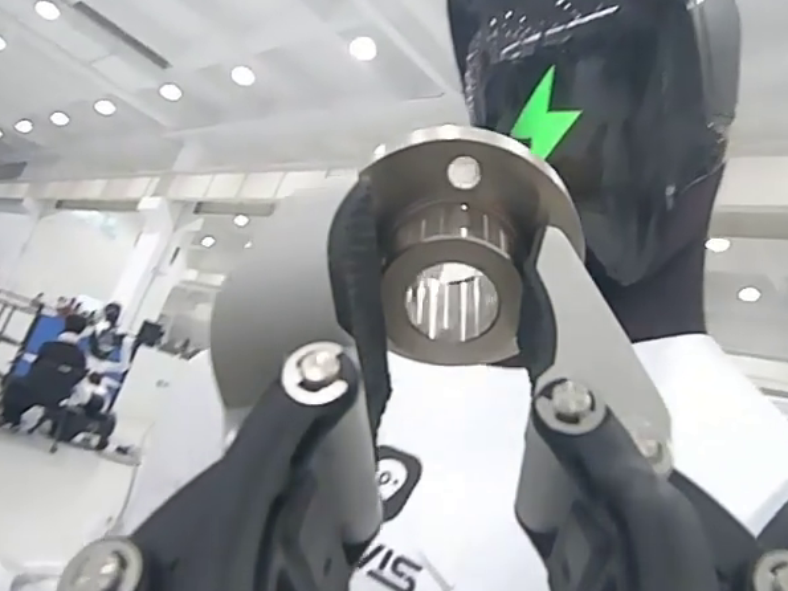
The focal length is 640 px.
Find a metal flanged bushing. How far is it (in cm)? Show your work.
Location: (461, 202)
Edge pixels: (462, 128), (495, 363)
Apparent size = √((495 - 462)² + (363 - 128)²) = 237 px
Actual size ≈ 5.3 cm
Depth = focal length × actual size / apparent size = 640 × 5.3 / 237 = 14.3 cm
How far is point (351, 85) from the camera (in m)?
6.69
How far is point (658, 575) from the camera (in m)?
0.07
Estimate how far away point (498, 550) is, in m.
0.22
